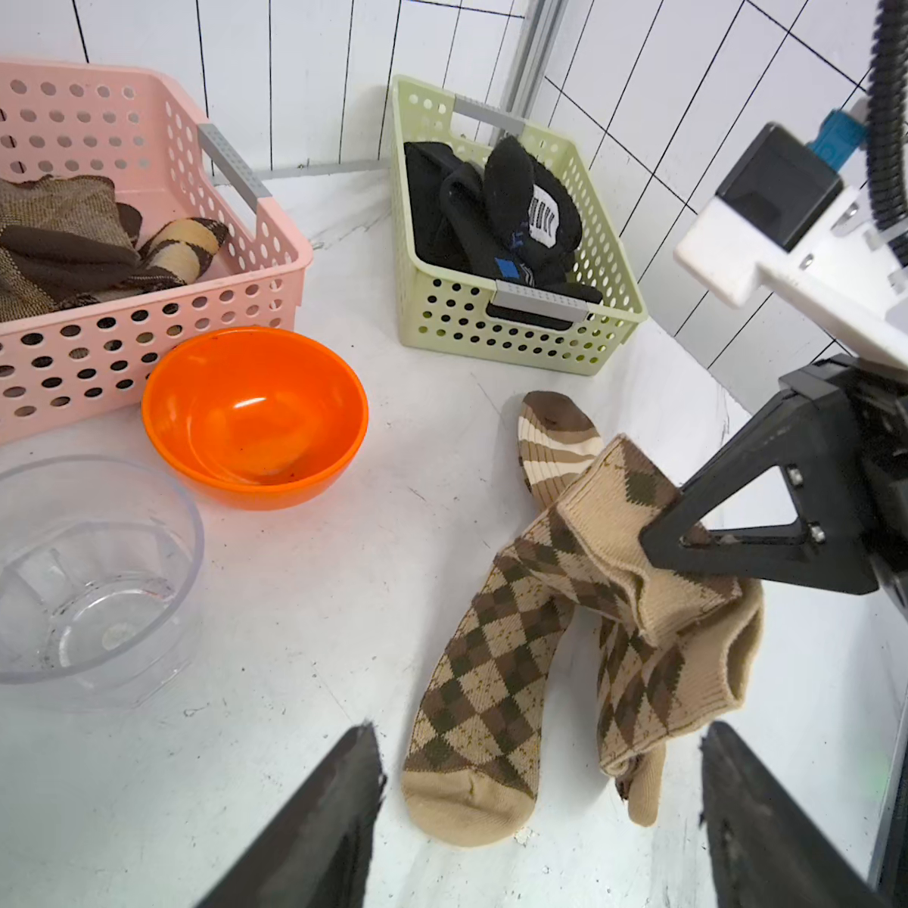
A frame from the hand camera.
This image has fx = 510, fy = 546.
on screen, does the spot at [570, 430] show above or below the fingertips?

In the photo, the spot at [570, 430] is above the fingertips.

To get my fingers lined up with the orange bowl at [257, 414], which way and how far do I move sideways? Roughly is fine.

Seen from the wrist camera, the orange bowl is offset from the fingertips by 7 inches left.

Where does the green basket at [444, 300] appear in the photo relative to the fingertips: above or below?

The green basket at [444, 300] appears above the fingertips in the photo.

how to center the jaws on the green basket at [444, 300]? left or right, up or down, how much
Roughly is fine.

For a straight-on approach to the green basket, shift the end effector 2 inches left and 0 inches up.

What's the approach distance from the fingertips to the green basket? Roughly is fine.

The approach-axis offset between the TCP and the green basket is 13 inches.

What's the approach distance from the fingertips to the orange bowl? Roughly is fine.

Along the tool axis, the orange bowl sits beyond the tool tip by 9 inches.

